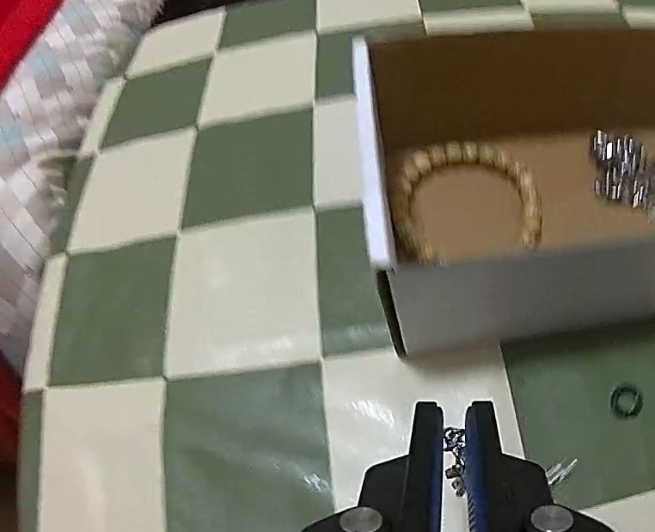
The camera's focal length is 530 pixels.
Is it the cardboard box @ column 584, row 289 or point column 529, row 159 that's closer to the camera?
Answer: cardboard box @ column 584, row 289
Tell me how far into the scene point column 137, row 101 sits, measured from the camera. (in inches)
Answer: 13.8
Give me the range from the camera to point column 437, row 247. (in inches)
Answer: 9.3
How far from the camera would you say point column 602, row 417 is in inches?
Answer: 7.2
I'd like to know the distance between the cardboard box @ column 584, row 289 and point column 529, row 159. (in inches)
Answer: 4.1
